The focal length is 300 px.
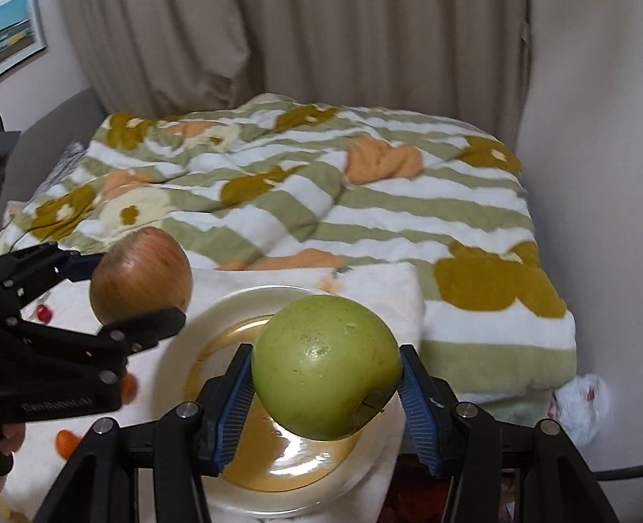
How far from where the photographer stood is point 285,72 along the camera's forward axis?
1.123 meters

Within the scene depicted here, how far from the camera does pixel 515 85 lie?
2.616 ft

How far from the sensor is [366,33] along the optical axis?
920 millimetres

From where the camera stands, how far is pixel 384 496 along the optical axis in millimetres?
163

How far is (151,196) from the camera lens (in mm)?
749

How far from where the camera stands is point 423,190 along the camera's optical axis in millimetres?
689

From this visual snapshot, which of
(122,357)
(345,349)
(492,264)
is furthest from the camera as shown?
(492,264)

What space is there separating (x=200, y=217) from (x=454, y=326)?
0.626 meters

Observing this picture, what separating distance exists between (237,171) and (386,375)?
0.796 m

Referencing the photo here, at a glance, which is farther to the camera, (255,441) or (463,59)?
(463,59)

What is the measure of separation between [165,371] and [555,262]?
0.927 metres

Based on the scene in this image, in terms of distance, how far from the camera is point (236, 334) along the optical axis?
0.272 m

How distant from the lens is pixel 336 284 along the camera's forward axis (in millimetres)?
313

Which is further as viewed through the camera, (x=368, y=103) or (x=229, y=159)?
(x=368, y=103)

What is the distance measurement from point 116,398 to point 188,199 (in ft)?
2.419

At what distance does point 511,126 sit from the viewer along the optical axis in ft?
3.038

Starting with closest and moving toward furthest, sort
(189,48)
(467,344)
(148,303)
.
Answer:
1. (148,303)
2. (467,344)
3. (189,48)

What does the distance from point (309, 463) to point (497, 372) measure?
291 millimetres

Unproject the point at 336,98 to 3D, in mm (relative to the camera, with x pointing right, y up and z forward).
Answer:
(64, 733, 1203)

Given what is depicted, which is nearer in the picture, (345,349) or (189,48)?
(345,349)

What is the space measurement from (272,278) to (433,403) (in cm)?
28.0

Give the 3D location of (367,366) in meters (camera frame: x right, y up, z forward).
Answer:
(0.014, -0.032, 0.087)

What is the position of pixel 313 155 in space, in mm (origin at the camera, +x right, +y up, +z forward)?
(-24, 303, 816)
